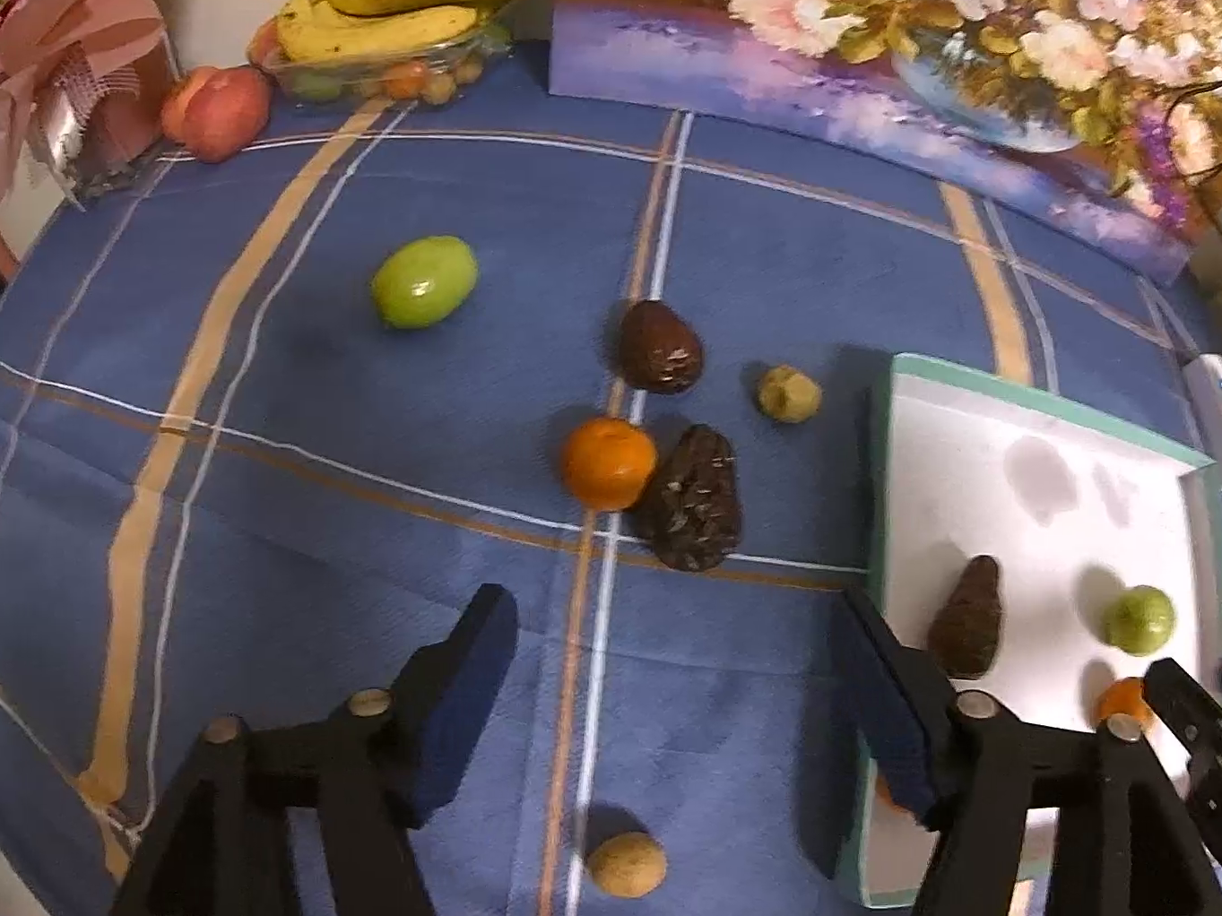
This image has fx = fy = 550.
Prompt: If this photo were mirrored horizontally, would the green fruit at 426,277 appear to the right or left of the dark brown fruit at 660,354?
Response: Right.

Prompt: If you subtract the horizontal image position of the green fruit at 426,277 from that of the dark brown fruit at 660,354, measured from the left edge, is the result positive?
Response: Yes.

